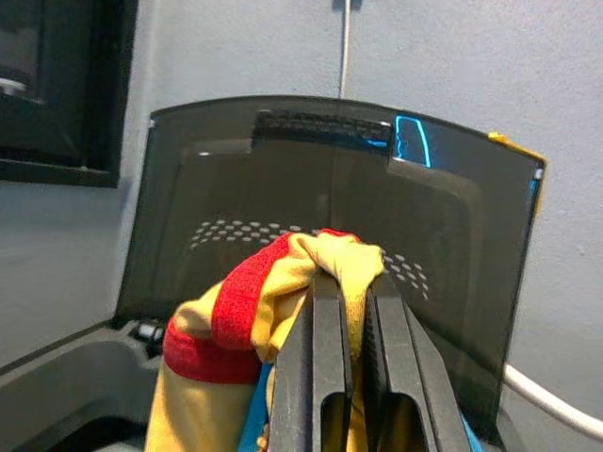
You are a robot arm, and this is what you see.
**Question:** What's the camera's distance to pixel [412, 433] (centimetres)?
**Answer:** 7 cm

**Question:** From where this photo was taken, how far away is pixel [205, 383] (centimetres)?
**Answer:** 12 cm

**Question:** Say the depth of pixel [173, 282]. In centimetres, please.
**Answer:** 45 cm

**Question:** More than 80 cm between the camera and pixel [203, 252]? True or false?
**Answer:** false

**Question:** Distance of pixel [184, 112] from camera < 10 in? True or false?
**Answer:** false

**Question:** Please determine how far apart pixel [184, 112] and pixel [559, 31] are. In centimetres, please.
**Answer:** 50 cm

